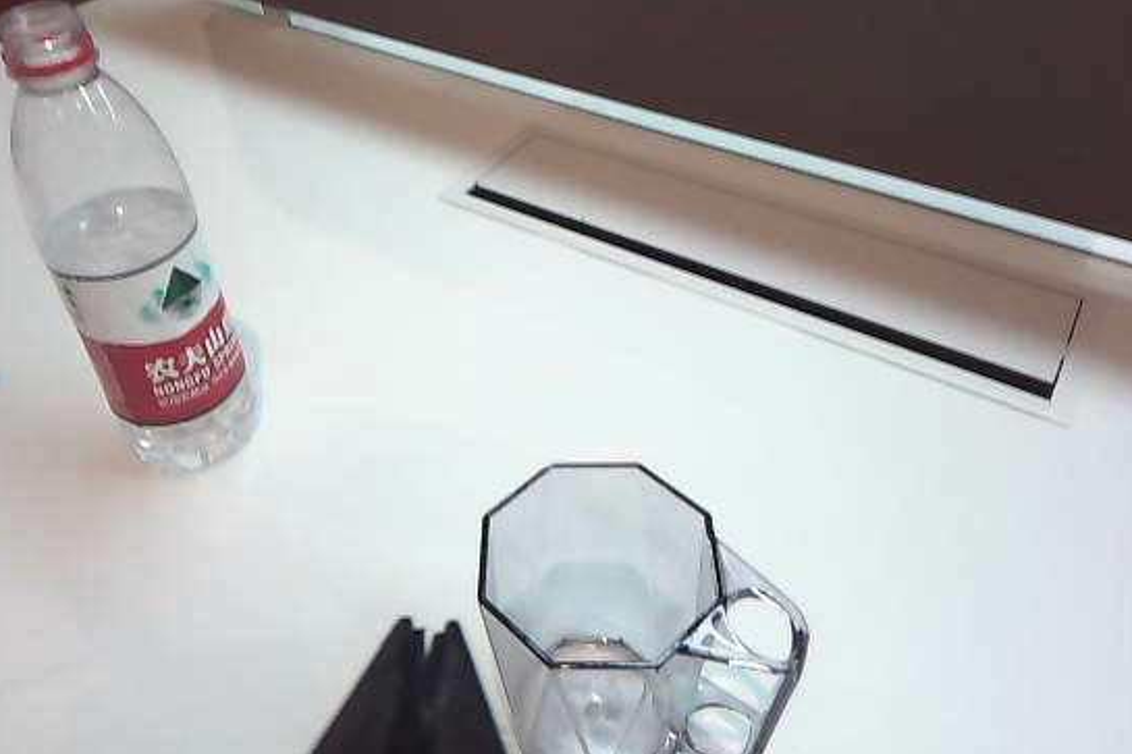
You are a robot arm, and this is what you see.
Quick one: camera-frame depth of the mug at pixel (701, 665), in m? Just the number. 0.302
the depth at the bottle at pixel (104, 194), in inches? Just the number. 14.6
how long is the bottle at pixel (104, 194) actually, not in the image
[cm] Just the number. 22.4
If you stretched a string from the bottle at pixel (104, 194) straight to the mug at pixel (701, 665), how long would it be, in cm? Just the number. 27.9
